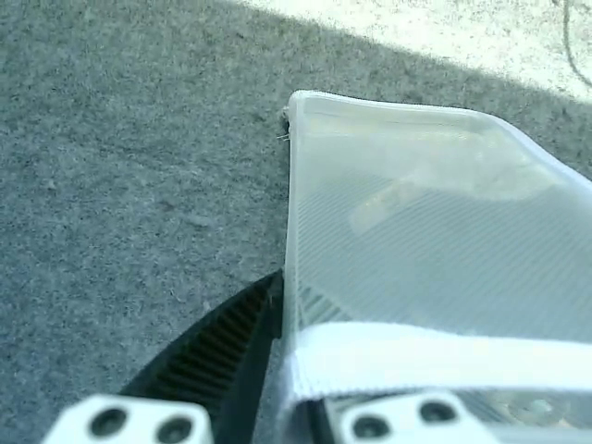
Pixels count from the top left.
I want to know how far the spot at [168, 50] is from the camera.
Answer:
26.8 centimetres.
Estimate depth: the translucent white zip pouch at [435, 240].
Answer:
23.5 centimetres.
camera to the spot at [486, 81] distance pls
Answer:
26.9 centimetres.
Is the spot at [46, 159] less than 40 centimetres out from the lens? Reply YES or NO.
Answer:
YES.
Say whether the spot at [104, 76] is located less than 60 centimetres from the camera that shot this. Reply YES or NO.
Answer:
YES.
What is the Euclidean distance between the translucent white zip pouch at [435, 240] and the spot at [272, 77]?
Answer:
14.3 centimetres.
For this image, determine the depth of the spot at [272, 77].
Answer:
26.7 centimetres.
